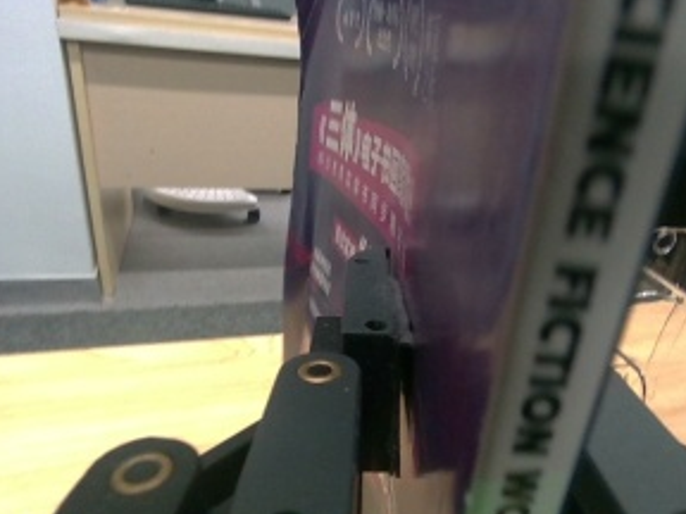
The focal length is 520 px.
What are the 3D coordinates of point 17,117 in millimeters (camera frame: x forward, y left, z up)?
(1195, 735, 316)

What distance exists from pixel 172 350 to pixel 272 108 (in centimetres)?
109.7

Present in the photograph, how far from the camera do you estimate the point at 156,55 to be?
4.041 feet

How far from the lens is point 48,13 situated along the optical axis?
112.0cm

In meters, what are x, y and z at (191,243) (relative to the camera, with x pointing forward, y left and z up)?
(1.789, 0.515, 0.044)

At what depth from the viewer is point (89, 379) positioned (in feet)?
1.109

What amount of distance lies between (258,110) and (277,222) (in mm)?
685

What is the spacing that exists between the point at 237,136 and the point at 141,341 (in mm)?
581

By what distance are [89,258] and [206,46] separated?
0.636m

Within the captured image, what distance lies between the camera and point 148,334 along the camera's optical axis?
1349 mm

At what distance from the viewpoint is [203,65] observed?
4.167 feet

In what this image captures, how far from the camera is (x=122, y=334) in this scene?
134.0cm

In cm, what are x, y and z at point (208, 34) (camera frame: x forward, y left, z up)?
(122.0, 31.3, 52.0)

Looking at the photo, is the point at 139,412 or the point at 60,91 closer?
the point at 139,412

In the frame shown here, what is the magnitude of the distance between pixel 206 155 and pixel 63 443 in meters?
1.170

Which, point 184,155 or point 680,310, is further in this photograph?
point 184,155

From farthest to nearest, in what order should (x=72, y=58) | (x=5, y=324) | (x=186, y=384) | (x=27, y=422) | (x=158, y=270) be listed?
(x=158, y=270)
(x=5, y=324)
(x=72, y=58)
(x=186, y=384)
(x=27, y=422)

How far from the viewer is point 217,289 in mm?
1565

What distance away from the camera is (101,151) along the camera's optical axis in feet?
4.278

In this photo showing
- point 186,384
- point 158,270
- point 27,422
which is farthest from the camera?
point 158,270

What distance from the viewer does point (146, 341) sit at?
1.324m

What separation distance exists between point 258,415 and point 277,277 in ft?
4.386

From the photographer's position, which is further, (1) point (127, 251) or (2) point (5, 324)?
(1) point (127, 251)
